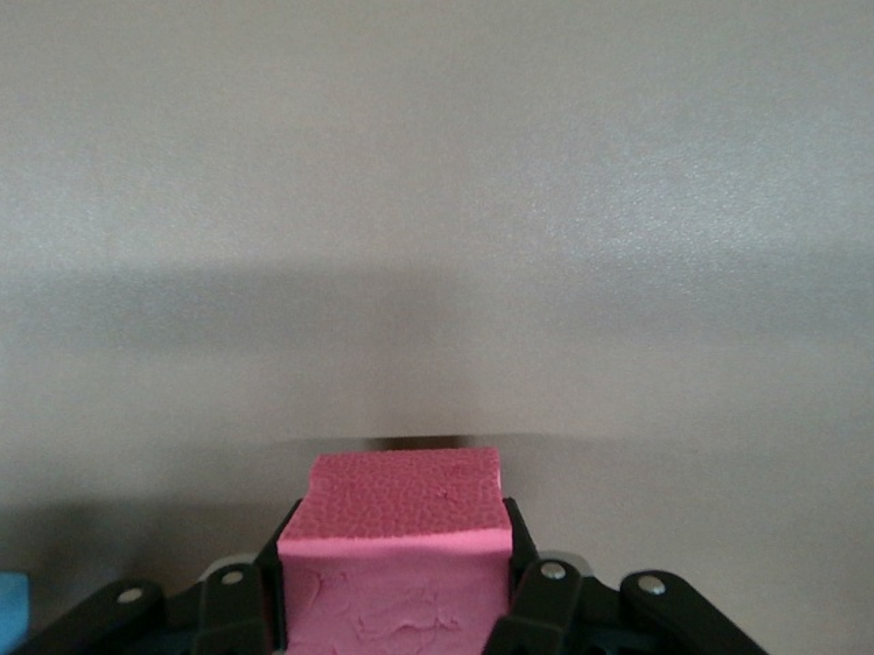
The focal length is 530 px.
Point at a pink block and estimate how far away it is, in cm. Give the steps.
Location: (396, 545)
Edge pixels: (279, 551), (511, 551)
Size in pixels = 511 - 279 = 232 px
Real size ≈ 5.5 cm
Distance from the camera = focal length * real size / size in pixels = 530 * 5.5 / 232 = 12.6 cm
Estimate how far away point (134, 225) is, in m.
0.191
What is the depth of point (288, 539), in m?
0.123
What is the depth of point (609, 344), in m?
0.192
